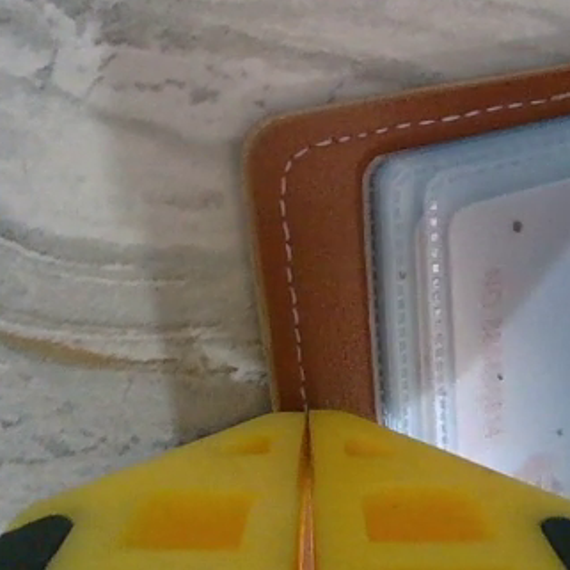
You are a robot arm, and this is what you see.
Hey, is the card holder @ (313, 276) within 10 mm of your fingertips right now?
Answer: No.
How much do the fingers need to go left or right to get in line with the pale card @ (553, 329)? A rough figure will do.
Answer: Right 3 cm.
